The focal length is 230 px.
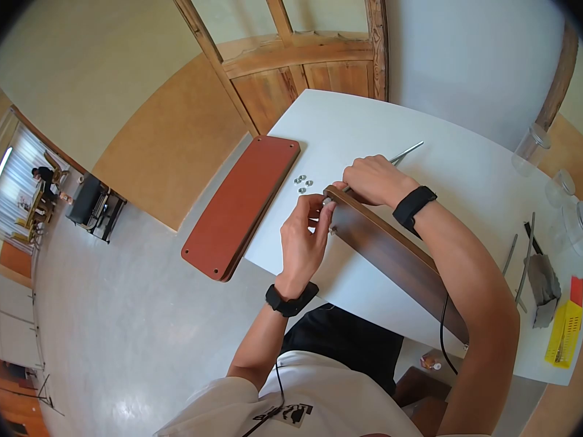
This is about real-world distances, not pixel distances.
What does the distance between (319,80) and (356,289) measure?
0.978 m

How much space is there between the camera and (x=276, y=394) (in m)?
0.304

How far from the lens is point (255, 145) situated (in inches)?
23.33

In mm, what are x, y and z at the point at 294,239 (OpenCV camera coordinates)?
(5, 30, 321)

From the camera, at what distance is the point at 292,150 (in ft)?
1.831

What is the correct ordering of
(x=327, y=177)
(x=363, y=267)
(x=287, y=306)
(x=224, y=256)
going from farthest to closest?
(x=327, y=177) > (x=224, y=256) > (x=363, y=267) > (x=287, y=306)

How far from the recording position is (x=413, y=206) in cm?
25.4

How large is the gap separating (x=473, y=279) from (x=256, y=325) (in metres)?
0.331

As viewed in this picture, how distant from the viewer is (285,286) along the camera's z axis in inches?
13.19

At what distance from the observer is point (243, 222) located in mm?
492

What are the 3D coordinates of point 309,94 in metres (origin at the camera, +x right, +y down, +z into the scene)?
(0.060, -0.418, 0.674)

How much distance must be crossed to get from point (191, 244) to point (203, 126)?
139.0cm

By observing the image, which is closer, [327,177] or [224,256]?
[224,256]

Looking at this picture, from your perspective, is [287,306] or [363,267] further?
[363,267]

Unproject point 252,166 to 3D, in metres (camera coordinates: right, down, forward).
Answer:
(-0.100, -0.134, 0.557)

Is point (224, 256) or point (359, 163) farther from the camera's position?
point (224, 256)

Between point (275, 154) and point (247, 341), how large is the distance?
1.422 feet

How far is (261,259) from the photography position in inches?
18.79

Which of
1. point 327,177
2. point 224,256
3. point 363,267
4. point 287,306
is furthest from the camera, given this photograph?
point 327,177

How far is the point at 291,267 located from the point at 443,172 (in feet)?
1.446

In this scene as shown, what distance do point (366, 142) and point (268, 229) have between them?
0.337m

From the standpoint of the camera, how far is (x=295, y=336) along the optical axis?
554 mm

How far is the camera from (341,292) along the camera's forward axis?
402 millimetres
